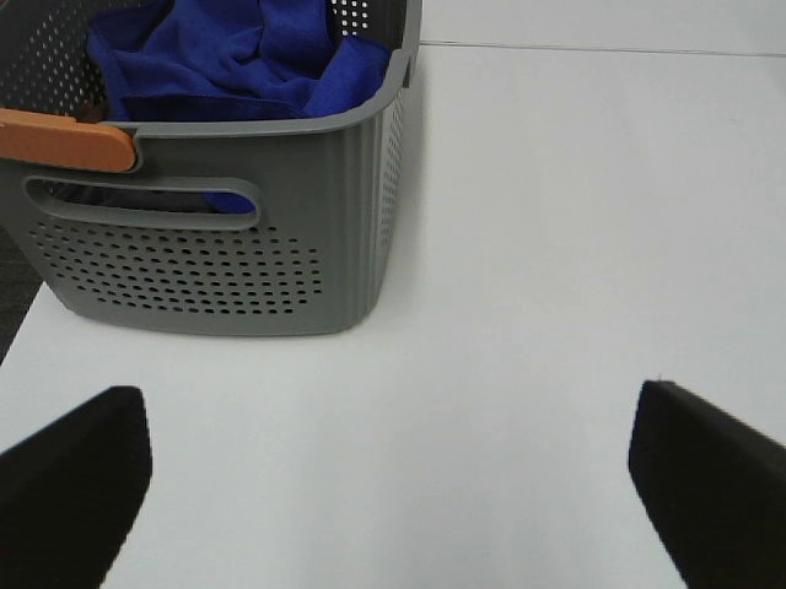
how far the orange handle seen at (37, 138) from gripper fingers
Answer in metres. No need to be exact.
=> 0.24 m
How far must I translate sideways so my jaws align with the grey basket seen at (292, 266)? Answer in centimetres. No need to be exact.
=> left 5 cm
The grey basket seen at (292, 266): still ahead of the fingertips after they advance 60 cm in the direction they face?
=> no
